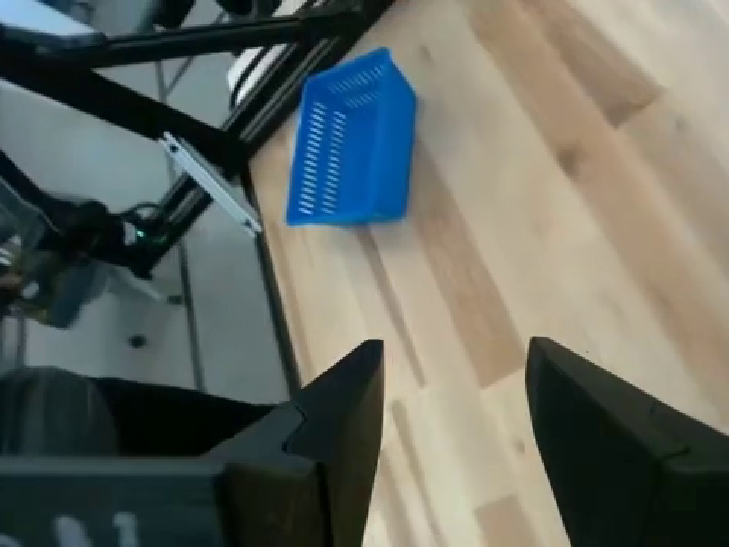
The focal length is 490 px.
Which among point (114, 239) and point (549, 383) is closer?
point (549, 383)

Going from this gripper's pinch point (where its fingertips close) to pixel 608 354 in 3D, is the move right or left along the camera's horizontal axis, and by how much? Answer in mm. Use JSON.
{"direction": "right", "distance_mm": 139}

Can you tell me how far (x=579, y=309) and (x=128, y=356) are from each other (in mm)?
3409

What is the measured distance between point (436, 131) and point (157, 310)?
300.3cm

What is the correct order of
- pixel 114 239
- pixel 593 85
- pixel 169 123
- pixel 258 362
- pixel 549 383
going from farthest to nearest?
pixel 258 362 → pixel 114 239 → pixel 169 123 → pixel 593 85 → pixel 549 383

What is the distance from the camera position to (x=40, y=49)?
1.618 ft

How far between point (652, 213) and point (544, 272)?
0.267 feet

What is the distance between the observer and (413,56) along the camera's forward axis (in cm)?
49.5

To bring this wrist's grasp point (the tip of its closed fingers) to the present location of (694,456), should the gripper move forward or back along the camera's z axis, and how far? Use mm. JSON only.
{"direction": "back", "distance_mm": 52}

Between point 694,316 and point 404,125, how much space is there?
295 millimetres

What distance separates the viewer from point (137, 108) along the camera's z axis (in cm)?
57.0

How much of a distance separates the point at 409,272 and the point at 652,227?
20.2cm

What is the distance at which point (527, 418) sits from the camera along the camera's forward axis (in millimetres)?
334

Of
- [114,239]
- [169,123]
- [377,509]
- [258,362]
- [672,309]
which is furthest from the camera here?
[258,362]

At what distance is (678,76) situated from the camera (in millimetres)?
308

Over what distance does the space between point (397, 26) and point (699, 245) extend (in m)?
0.385

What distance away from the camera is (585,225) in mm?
333

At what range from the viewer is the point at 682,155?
296 millimetres

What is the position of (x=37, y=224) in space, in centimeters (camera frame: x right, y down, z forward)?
(-44.5, -6.7, 70.9)

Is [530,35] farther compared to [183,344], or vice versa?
[183,344]

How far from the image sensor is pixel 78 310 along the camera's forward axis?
3065 mm

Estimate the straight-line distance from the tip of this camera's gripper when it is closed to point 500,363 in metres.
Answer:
0.267

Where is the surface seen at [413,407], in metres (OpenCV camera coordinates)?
(0.042, 0.112, 0.405)

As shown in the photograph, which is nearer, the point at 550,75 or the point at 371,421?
the point at 371,421

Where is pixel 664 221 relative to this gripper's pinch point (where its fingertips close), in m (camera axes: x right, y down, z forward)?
(0.172, -0.053, 0.189)

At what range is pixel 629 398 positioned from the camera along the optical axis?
2.80 inches

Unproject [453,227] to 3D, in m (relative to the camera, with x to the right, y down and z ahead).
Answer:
(0.077, -0.039, 0.414)
